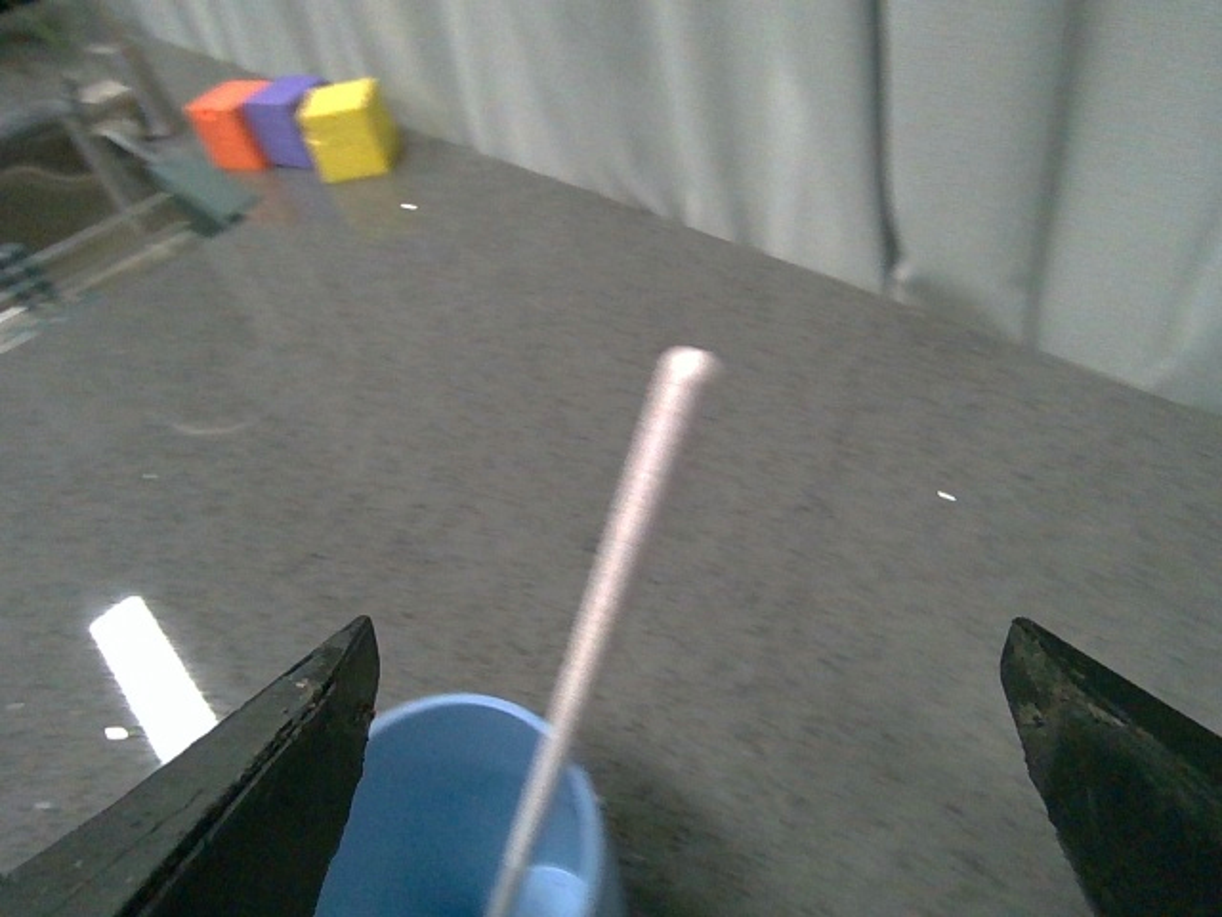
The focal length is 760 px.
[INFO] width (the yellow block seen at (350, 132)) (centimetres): 7.5
